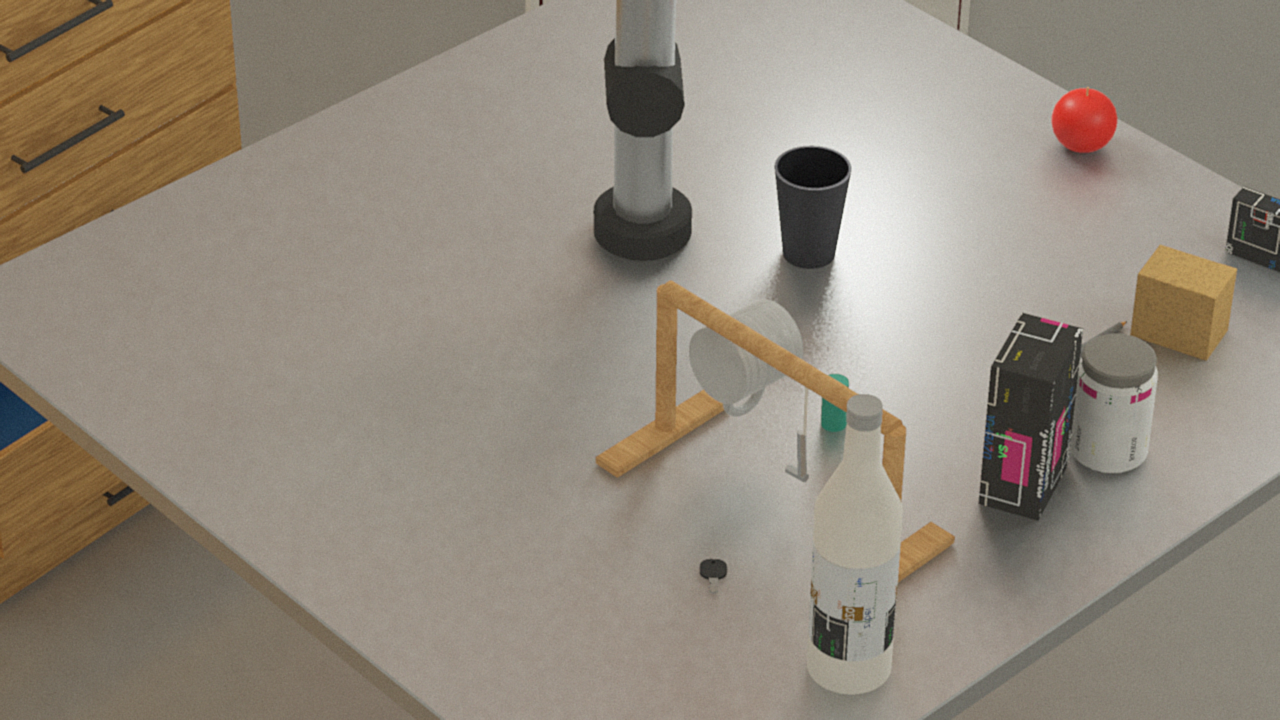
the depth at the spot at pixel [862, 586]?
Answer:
2.93 m.
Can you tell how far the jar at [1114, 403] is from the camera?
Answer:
3.19 m.
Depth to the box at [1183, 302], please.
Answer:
3.37 m.
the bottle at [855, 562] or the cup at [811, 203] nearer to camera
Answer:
The bottle.
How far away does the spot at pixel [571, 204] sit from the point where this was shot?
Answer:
3.60 m.
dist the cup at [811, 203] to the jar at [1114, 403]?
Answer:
0.42 m.
